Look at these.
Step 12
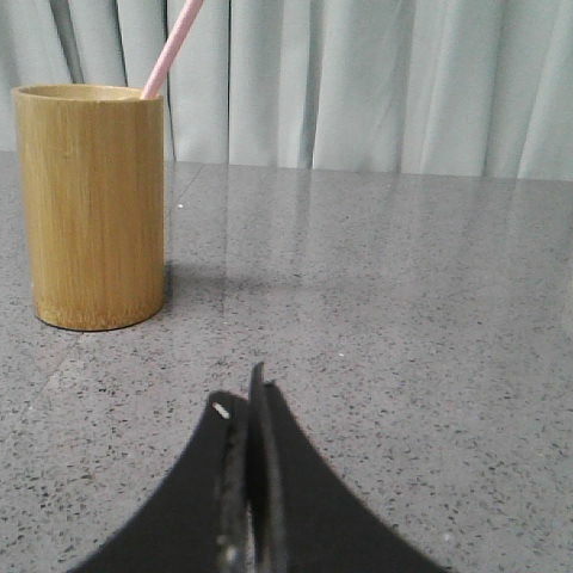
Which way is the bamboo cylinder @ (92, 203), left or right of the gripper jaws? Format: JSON {"estimate": "left"}
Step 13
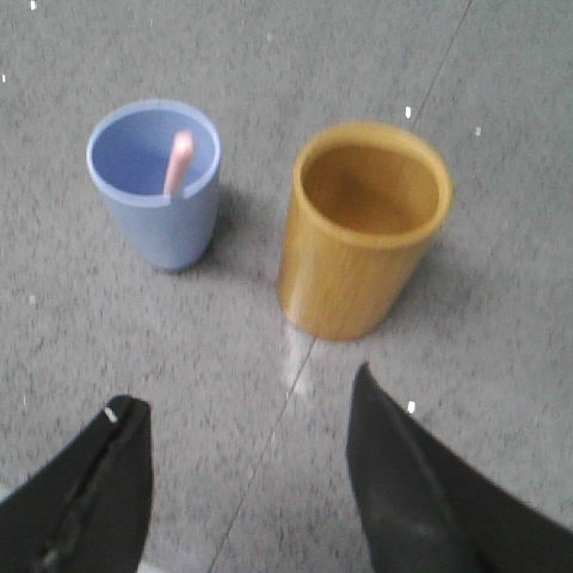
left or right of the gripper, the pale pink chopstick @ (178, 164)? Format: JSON {"estimate": "left"}
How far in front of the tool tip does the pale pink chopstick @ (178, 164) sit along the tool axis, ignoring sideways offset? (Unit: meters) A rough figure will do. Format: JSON {"estimate_m": 0.15}
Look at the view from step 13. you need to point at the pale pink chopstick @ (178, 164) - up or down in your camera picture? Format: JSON {"estimate": "up"}
